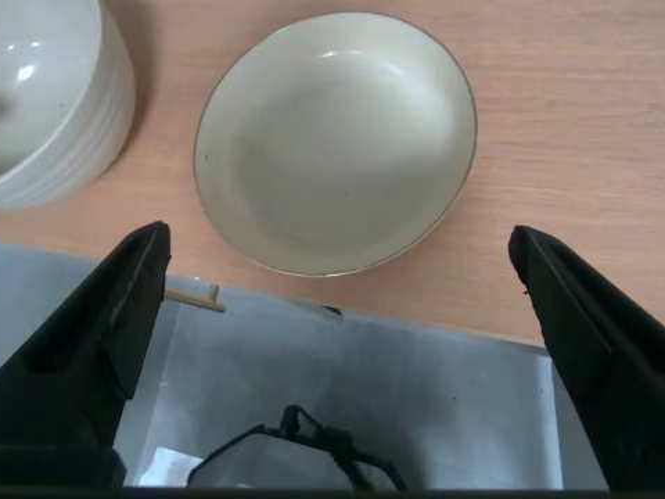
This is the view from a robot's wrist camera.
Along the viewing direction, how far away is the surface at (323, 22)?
25.4 cm

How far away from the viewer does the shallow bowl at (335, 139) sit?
25.5 cm

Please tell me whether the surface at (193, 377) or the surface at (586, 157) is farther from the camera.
the surface at (193, 377)

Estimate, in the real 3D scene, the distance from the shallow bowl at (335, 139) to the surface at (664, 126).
16.0 cm

